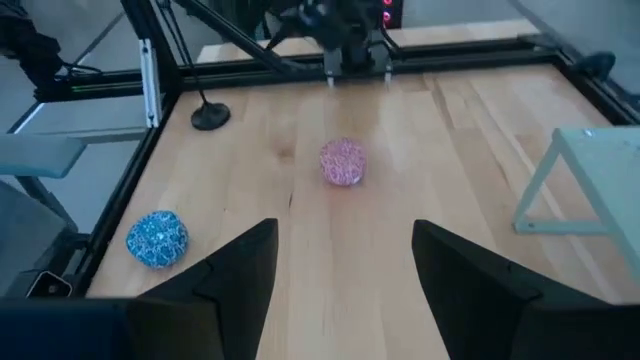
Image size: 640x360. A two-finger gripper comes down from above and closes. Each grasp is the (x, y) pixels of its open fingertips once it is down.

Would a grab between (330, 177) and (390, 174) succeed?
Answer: No

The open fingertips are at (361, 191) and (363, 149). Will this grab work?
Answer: No

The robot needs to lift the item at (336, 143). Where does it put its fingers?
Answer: [[314, 169], [372, 167]]

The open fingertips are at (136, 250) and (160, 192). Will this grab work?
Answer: No

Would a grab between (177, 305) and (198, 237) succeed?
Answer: No

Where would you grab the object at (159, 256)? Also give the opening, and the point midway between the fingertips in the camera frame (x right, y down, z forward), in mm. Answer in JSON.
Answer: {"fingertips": [[133, 269], [194, 223]], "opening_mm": 82, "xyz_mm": [-184, 80, 386]}

